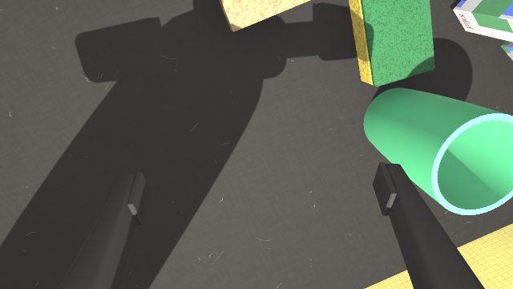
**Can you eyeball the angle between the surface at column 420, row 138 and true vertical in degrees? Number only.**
1

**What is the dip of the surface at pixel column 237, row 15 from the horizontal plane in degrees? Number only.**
0

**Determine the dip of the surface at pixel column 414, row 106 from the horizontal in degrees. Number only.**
88

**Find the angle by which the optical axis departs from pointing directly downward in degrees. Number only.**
21

